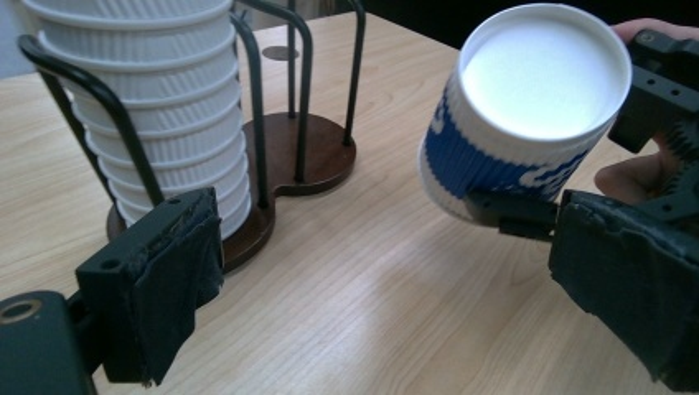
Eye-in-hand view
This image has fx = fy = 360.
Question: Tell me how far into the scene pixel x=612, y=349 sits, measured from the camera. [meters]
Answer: 0.212 m

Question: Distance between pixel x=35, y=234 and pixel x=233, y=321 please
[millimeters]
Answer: 146 mm

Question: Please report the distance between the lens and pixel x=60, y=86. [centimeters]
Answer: 17.2 cm

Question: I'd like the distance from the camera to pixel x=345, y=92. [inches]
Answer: 16.3 in

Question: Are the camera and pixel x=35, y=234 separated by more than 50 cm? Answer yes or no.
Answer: no

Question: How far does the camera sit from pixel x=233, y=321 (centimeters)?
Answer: 19.9 cm

